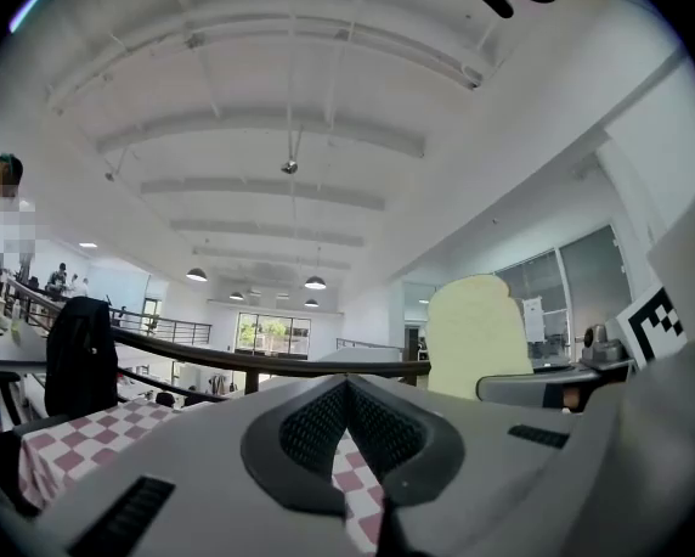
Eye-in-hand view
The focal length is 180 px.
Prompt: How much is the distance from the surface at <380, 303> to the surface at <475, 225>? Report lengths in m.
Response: Somewhere around 2.563 m.

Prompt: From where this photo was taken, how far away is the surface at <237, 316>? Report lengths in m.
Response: Somewhere near 6.124 m.

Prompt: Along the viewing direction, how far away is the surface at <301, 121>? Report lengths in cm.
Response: Depth: 193.2 cm.

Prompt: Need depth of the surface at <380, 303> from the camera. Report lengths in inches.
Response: About 151.8 in from the camera.

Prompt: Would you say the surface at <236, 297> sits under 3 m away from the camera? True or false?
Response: False.

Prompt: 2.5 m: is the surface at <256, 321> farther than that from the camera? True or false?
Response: True.

